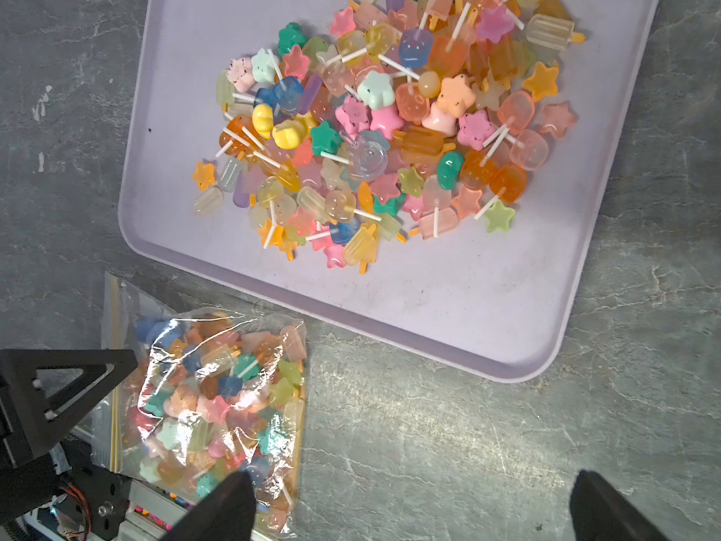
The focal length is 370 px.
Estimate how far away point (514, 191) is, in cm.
24.4
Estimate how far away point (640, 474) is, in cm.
23.8
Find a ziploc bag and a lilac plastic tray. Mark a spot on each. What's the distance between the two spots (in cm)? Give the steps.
Ziploc bag: at (201, 417), depth ≈ 31.6 cm
Lilac plastic tray: at (467, 297), depth ≈ 25.9 cm
Gap across the image ≈ 23.7 cm
Depth gap = 31.6 - 25.9 = 5.7 cm
Straight-line distance = √(gap across the image² + depth gap²) = √(23.7² + 5.7²) = 24.4 cm
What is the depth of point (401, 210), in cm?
26.5
